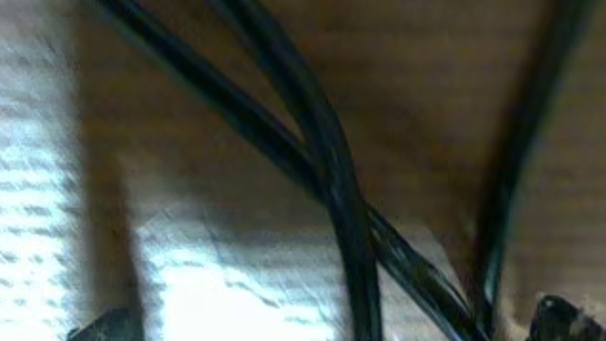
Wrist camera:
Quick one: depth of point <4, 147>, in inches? 3.5 inches.
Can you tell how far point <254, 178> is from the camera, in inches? 3.6 inches.
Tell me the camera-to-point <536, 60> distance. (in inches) 3.5 inches.
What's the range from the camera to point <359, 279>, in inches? 3.7 inches.
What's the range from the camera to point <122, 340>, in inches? 3.4 inches.
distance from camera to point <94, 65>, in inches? 3.4 inches.
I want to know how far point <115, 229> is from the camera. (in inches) 3.7 inches.
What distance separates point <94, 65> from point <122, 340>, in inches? 1.5 inches.
